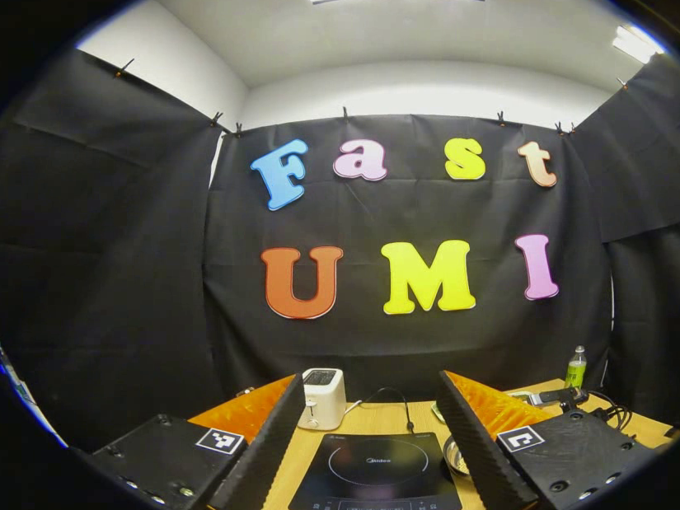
Depth reading at point (375, 100)? (in mm) Tell me briefly. Looks like 1614 millimetres.
Give the depth of point (568, 216) relative to the camera. (in mm) Tell me briefly. About 826 millimetres.
depth from camera for point (507, 285)
(in mm) Tell me briefly. Somewhere near 836 millimetres.
Is it the case that point (252, 148) is closer to the camera than point (403, 334)? Yes or no? No
Is the gap between the camera and point (417, 128) smaller than 620 millimetres? Yes or no? No
Find the depth of point (237, 94). (in mm) Tell me briefly. Its depth is about 1945 millimetres.
Work out how far point (252, 148) is from point (507, 285). (in mm) Tell me briefly. Around 1327 millimetres.
Find the real distance, not the image one, between point (403, 334) and point (568, 216). (in mm) Tell me briefly. Approximately 937 millimetres.
